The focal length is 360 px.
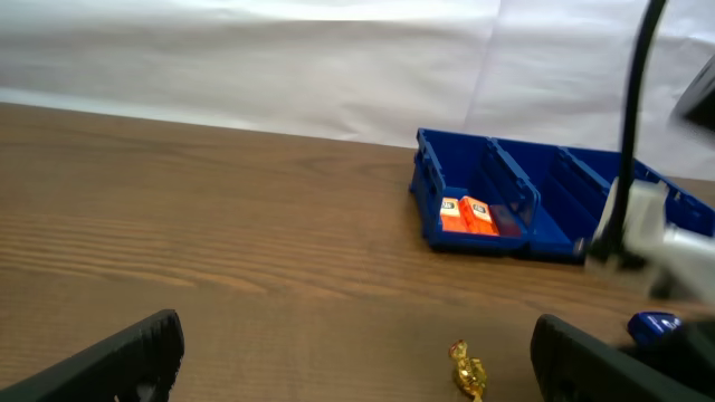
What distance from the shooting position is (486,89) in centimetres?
56.4

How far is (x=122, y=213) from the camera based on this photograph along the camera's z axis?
376 mm

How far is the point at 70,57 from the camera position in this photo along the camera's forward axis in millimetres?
540

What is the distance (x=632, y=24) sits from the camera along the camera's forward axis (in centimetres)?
51.9

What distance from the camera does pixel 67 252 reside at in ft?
1.056

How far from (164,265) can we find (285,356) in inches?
5.73

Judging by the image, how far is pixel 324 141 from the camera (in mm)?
594

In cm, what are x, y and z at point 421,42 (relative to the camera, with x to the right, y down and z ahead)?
(10.4, -23.4, 53.1)

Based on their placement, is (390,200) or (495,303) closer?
(495,303)

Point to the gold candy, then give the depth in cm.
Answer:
(467, 369), 26.7 cm

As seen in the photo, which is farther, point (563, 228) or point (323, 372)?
point (563, 228)

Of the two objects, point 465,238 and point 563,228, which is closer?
point 465,238

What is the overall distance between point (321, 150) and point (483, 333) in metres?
0.358

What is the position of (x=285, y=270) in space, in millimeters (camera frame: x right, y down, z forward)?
(-62, 65, 339)

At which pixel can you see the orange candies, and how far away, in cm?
[469, 214], 40.9 cm

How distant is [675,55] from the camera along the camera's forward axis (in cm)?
54.1

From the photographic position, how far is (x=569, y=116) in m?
0.585

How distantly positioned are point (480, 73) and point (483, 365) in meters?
0.434

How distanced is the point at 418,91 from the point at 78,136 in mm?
498

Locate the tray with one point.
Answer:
(554,237)

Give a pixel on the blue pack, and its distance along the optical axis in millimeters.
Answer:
[655,325], 305 millimeters
